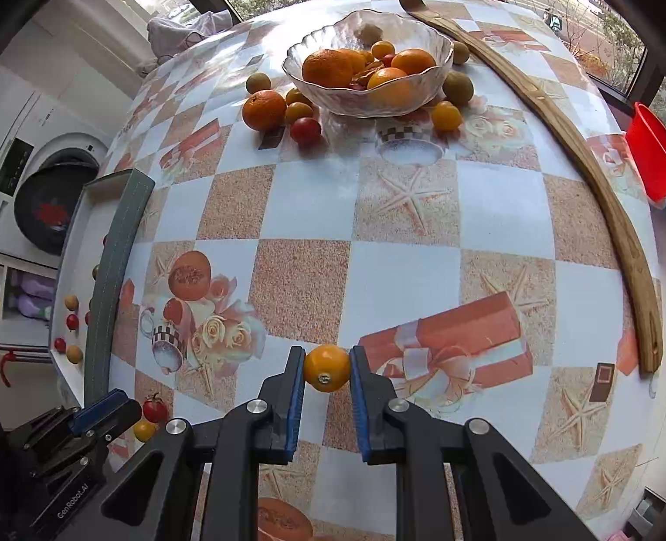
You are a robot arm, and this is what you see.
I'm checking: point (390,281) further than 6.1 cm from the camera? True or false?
True.

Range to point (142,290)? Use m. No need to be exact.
0.21

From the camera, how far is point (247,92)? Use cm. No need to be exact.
24

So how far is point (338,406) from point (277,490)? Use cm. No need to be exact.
8

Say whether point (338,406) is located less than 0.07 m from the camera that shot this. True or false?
False.

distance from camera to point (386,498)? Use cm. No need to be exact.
12

